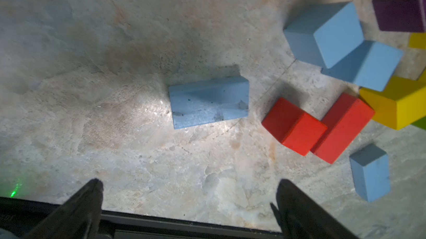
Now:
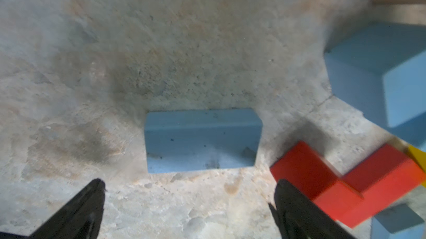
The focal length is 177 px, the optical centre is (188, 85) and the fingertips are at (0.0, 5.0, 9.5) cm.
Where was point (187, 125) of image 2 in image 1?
[198, 88]
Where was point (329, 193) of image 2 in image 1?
[301, 124]
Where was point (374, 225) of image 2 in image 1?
[352, 165]
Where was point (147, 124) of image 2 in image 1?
[171, 92]
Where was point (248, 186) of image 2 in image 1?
[248, 141]
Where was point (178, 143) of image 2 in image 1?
[193, 102]
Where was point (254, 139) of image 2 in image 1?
[245, 93]
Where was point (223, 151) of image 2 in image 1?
[225, 105]
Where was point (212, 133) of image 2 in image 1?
[216, 92]
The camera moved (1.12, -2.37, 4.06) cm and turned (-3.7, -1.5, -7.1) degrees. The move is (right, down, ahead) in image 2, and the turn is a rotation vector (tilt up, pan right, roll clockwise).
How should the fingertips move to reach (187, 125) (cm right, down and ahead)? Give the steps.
Same point in image 1: (198, 88)
Lens distortion: small
With the camera's turn undone = (198, 88) rotated by (3.7, 1.5, 7.1) degrees = (203, 78)
Parallax in y = 78 − 125 = -47 px
Pixels from centre = 78 − 85 = -7 px
Depth = (focal length × move down − pixels from centre × move ahead) / parallax = (177 × (-2.37) − (-7) × 4.06) / (-47) = (-419.49 − (-28.42)) / (-47) = -391.07 / (-47) = 8.3 cm
Right of the camera = (x − centre x) × depth / focal length = (187 − 188) × 8.3 / 177 = 0.0 cm
Down from the camera = (y − centre y) × depth / focal length = (125 − 85) × 8.3 / 177 = 1.9 cm
Offset = (right, down, depth) − fingertips = (0.0, 1.9, 8.3) − (0.0, 5.0, 9.5) = (0.0, -3.1, -1.2) cm
Would closing now pinch that exact spot? no
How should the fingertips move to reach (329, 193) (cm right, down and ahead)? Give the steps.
Same point in image 1: (301, 124)
Lens distortion: small
With the camera's turn undone = (301, 124) rotated by (3.7, 1.5, 7.1) degrees = (301, 127)
Parallax in y = 127 − 193 = -66 px
Pixels from centre = 127 − 85 = 42 px
Depth = (focal length × move down − pixels from centre × move ahead) / parallax = (177 × (-2.37) − 42 × 4.06) / (-66) = (-419.49 − 170.52) / (-66) = -590.01 / (-66) = 8.9 cm
Right of the camera ≈ 7.2 cm
Down from the camera ≈ 5.2 cm
Offset = (right, down, depth) − fingertips = (7.2, 5.2, 8.9) − (0.0, 5.0, 9.5) = (7.2, 0.2, -0.6) cm
Would closing now pinch that exact spot? no
